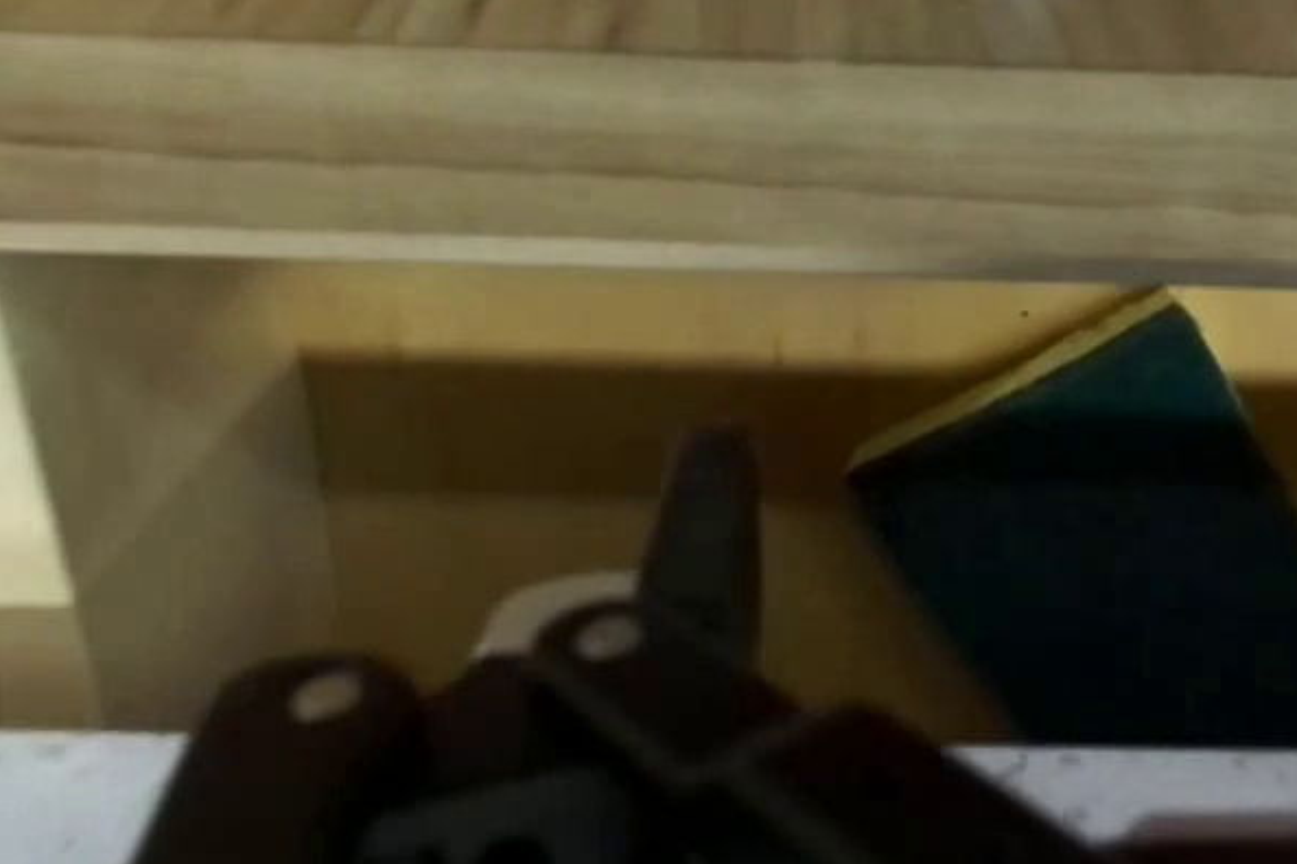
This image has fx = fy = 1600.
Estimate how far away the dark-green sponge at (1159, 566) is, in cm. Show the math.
Actual size ~ 6.7 cm
Edge pixels: (979, 673), (1286, 492)
Apparent size = sqrt((1286 - 979)**2 + (673 - 492)**2) = 356 px
Depth = focal length * actual size / apparent size = 1600 * 6.7 / 356 = 30.1 cm
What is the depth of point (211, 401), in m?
0.247
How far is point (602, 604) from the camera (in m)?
0.117
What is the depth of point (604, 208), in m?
0.157
